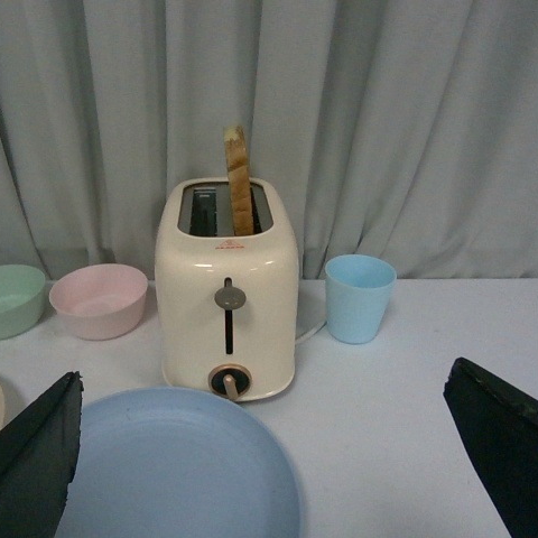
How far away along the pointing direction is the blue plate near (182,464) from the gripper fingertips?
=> The approach-axis offset between the TCP and the blue plate near (182,464) is 16.6 cm.
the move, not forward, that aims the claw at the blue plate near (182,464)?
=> For the TCP to aim directly at the blue plate near (182,464), the required in-plane correction is 3.2 cm to the left and 25.3 cm down.
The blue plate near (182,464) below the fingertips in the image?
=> Yes.
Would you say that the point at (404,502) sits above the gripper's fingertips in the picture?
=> No.
